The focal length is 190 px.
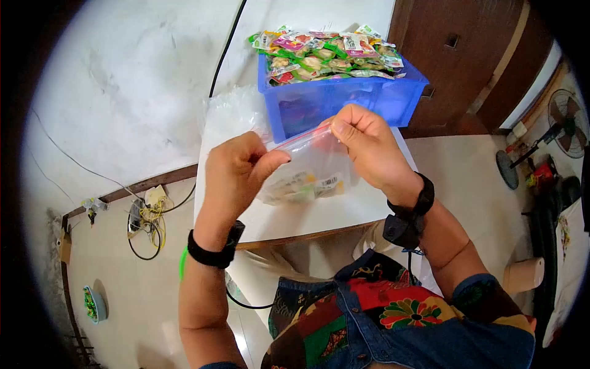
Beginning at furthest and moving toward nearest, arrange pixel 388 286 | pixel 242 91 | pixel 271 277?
pixel 242 91 > pixel 271 277 > pixel 388 286

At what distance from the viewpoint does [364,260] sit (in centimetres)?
46.3

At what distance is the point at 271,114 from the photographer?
15.61 inches

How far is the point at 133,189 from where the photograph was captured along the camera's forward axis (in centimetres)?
93.0

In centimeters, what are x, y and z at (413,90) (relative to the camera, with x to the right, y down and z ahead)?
(26.9, -25.3, 39.0)

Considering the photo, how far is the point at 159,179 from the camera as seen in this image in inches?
37.71

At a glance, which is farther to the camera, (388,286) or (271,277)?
(271,277)

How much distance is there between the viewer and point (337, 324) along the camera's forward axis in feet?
0.711

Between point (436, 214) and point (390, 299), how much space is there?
143 millimetres

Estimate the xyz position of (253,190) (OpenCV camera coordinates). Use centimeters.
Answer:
(-6.1, 0.2, 20.2)

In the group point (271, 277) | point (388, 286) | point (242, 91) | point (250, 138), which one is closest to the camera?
point (250, 138)

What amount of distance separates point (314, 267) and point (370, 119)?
789 millimetres

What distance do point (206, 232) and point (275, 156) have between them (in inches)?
4.51

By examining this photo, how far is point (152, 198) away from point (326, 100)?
1231 mm

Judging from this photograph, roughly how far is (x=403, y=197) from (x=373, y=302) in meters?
0.163

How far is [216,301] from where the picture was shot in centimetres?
19.9

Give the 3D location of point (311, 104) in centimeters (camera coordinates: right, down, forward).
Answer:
(0.5, -19.4, 40.9)

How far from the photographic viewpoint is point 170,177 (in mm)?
972

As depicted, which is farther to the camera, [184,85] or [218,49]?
[184,85]

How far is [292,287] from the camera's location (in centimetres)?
42.4

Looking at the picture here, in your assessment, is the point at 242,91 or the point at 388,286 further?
the point at 242,91

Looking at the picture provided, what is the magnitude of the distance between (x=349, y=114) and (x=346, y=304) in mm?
264

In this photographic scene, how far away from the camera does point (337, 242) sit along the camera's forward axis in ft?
2.912
